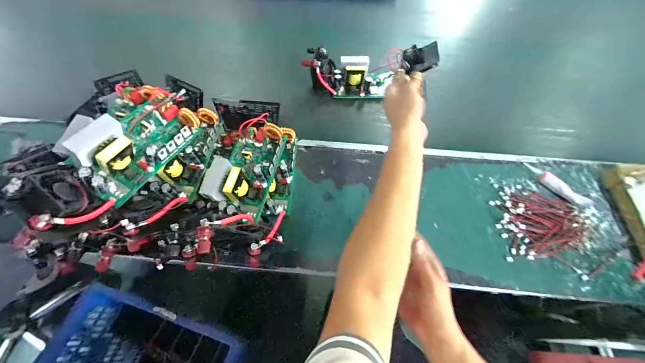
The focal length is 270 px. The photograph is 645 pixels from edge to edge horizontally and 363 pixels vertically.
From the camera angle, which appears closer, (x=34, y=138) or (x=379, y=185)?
(x=379, y=185)

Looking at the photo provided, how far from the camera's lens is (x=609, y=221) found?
19.40 inches

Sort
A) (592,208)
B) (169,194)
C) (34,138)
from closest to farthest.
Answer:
(169,194) → (592,208) → (34,138)

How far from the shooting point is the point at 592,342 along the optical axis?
34.83 inches

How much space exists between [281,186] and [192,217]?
0.620 ft

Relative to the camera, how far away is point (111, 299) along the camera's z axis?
0.899 meters

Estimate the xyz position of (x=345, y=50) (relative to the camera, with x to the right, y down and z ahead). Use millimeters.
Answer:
(100, -567, 1178)

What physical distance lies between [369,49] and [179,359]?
4.224 ft

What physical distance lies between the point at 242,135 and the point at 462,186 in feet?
1.506

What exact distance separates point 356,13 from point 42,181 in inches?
43.50

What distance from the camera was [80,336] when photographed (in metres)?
0.839

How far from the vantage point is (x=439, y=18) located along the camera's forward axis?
4.755 ft

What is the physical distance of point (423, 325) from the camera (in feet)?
1.197

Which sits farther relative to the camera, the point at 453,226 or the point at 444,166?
the point at 444,166

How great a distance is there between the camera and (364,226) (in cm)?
36.3

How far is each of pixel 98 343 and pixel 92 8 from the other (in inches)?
54.37

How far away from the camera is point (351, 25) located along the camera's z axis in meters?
1.114

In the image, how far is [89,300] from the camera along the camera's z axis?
2.826 ft

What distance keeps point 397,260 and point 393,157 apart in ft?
0.471

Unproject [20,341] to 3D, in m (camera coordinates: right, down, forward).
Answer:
(-1.107, 0.585, 0.998)

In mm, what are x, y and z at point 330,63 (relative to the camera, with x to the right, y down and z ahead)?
(19, -294, 679)

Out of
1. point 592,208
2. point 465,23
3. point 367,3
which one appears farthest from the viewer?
point 465,23

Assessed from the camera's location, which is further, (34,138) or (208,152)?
(34,138)
